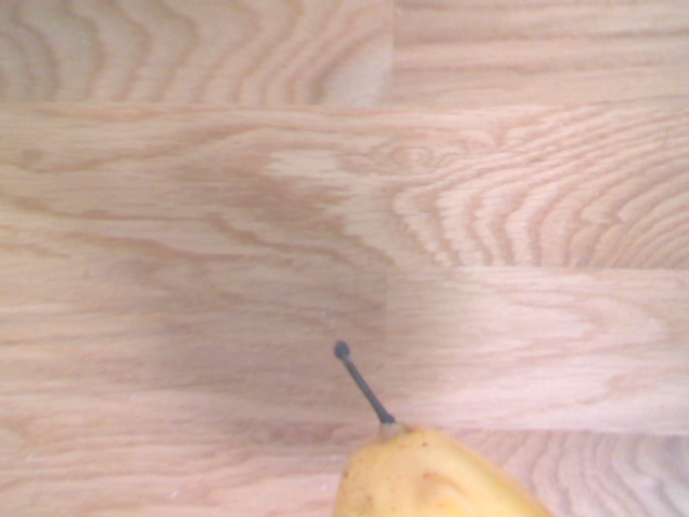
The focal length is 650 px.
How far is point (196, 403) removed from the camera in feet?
0.68

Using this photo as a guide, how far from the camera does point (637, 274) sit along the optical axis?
19.8 centimetres

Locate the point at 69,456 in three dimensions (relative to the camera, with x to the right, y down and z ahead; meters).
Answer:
(-0.088, 0.065, 0.211)

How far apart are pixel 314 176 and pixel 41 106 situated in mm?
89

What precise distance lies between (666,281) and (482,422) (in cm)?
6.9

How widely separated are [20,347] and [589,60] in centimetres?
19.8

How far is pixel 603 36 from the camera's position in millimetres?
198

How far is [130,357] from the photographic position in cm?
20.9

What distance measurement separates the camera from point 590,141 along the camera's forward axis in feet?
0.66

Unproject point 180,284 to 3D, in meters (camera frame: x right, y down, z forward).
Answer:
(-0.053, 0.010, 0.208)

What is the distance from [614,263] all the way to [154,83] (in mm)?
152

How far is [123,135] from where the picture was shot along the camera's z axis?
0.680 feet

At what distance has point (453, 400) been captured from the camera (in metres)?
0.20

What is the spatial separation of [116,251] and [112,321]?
2.2cm

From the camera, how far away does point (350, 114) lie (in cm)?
20.4

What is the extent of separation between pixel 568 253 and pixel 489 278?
25 mm

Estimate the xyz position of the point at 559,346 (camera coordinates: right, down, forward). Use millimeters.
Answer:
(65, 29, 201)

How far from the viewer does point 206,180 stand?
20.7 centimetres
